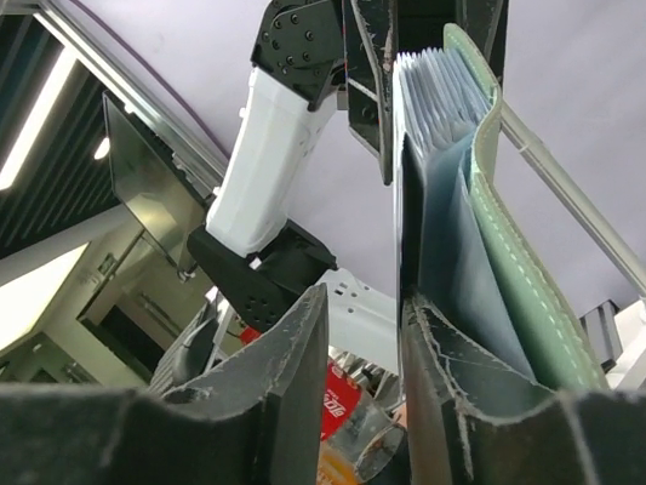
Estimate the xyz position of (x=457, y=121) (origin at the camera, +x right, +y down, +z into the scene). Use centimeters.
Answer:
(3.5, -3.1, 13.3)

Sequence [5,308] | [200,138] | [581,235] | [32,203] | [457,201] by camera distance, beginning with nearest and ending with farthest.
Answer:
[457,201] < [581,235] < [200,138] < [32,203] < [5,308]

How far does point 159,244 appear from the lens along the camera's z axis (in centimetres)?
91.6

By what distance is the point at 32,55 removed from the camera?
2.996 m

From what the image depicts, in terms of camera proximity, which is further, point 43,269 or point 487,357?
point 43,269

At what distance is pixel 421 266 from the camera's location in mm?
137

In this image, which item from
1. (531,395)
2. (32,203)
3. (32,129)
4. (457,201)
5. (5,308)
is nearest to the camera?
(531,395)

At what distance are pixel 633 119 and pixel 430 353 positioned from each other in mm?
651

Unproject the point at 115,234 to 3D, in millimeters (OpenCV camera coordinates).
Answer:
(-1991, -78, 5260)

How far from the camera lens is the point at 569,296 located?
2.397 feet

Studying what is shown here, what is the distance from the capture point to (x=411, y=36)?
23.8 centimetres

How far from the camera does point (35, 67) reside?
309.3 cm

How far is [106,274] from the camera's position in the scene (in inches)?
204.83

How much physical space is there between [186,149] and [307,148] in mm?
464

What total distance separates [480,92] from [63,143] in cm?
420.1

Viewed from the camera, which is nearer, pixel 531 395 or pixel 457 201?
pixel 531 395

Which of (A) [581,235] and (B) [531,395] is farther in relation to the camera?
(A) [581,235]

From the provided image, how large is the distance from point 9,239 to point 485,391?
4.843m

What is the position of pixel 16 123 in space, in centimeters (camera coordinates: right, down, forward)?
(-183.4, -72.0, 329.5)

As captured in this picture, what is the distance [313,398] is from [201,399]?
4.4cm

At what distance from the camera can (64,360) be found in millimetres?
5111

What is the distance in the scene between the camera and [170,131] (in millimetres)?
826

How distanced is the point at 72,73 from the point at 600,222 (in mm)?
3518
